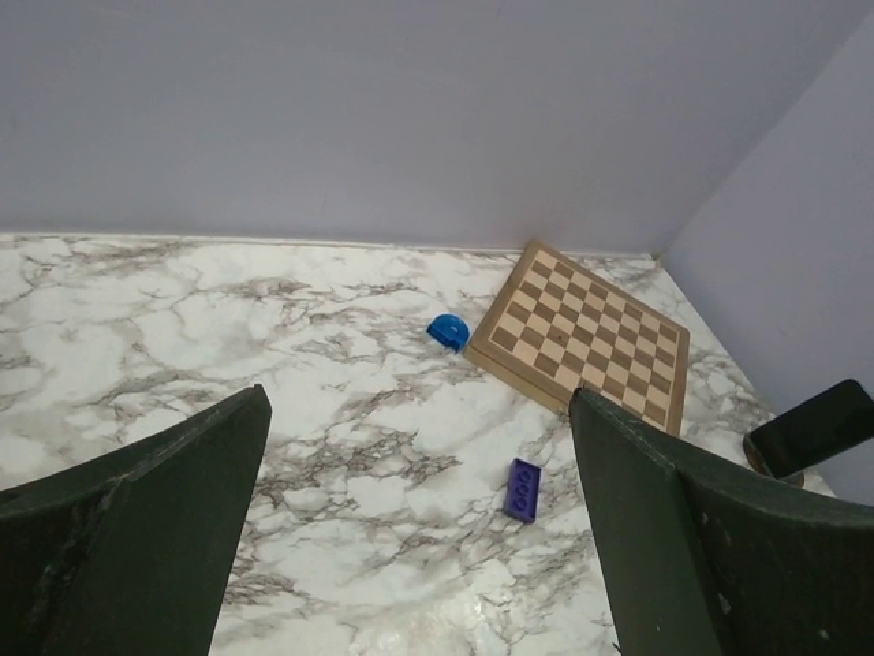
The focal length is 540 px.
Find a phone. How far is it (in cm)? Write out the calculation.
Position in the image: (833, 422)
Opposite edges: (799, 406), (825, 458)
Size in the image = √((825 - 799)² + (458 - 406)²) = 58 px
True size ≈ 6.9 cm
Depth = focal length × true size / size in the image = 540 × 6.9 / 58 = 64.2 cm
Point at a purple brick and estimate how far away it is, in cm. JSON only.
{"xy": [523, 485], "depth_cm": 56.1}
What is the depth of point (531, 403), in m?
0.656
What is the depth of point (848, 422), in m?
0.636
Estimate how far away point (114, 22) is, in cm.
45.1
